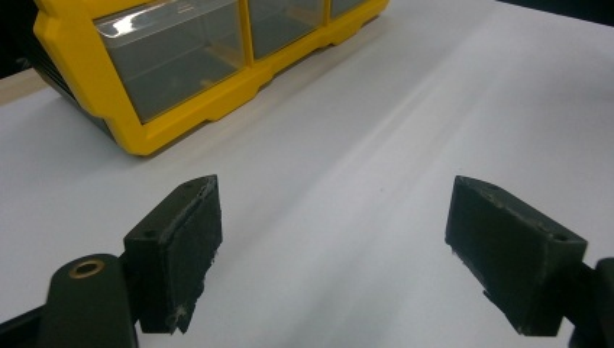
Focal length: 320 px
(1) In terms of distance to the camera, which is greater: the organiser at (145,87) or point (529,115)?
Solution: point (529,115)
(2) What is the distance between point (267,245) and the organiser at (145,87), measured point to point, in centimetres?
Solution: about 14.5cm
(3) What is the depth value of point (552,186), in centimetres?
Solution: about 25.6cm
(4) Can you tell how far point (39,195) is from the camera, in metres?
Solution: about 0.232m
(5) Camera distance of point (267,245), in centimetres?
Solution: about 21.3cm
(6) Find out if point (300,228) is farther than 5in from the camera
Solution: yep
